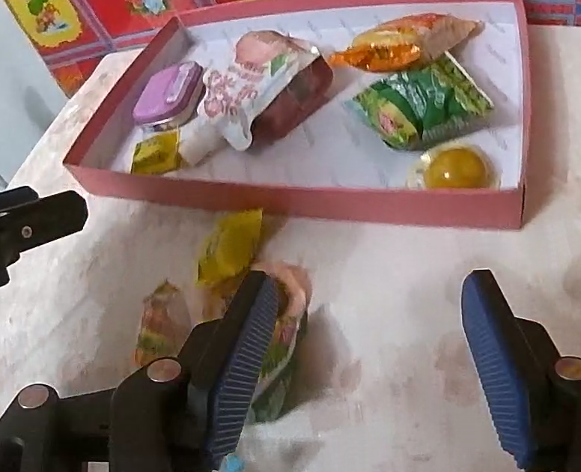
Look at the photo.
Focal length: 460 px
Of the two, the spot at [240, 222] and the spot at [57, 205], the one nearest the camera is the spot at [57, 205].
The Euclidean distance from the spot at [379, 85] to the spot at [537, 19] measures 0.145 meters.
The distance between the camera and the spot at [379, 85] comes out to 0.223 meters.
The spot at [204, 428] lies at roughly 0.074 meters from the camera.
The spot at [211, 193] lies at roughly 0.236 meters from the camera.
Of the spot at [537, 19] and the spot at [18, 81], the more distant from the viewpoint is the spot at [18, 81].
The Euclidean distance from the spot at [204, 428] to the spot at [18, 81] measures 0.689 meters.
